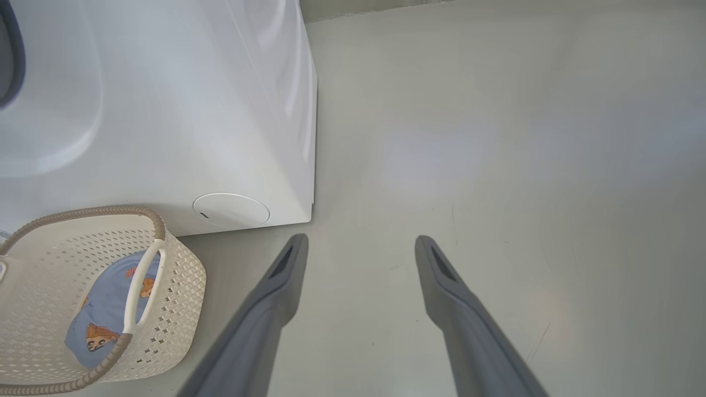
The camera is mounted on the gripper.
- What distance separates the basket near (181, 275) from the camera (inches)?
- 14.1 in
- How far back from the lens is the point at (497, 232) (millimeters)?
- 412 mm
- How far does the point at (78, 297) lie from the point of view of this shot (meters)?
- 0.422 m
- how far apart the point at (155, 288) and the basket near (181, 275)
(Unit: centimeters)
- 5.2 cm
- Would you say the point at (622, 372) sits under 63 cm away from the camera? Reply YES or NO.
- YES
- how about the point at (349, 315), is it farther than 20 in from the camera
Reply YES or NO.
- NO
